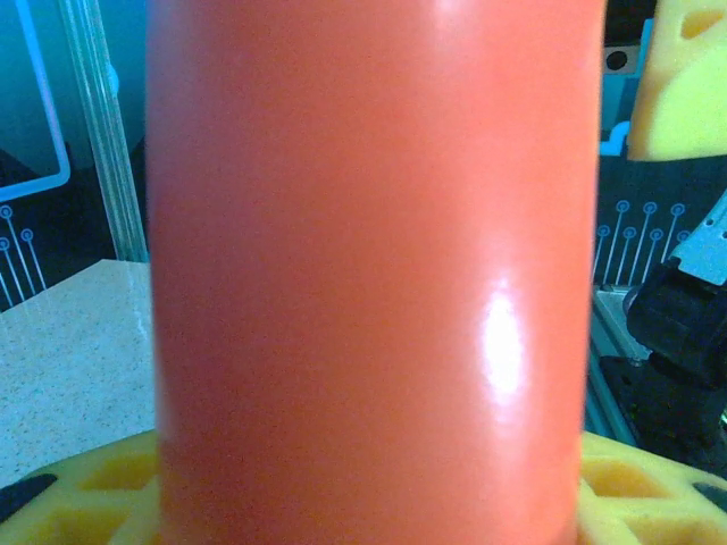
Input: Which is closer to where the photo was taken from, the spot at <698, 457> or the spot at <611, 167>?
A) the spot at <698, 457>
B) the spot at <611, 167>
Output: A)
